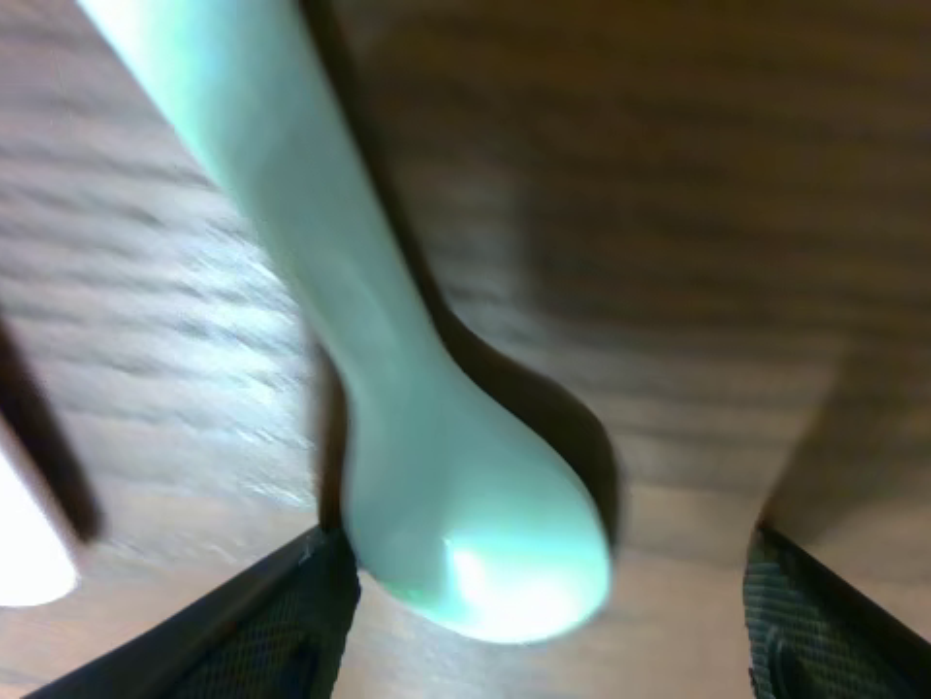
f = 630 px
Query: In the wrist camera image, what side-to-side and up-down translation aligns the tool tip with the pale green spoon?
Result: left by 9mm; up by 14mm
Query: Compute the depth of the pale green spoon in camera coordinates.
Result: about 87mm
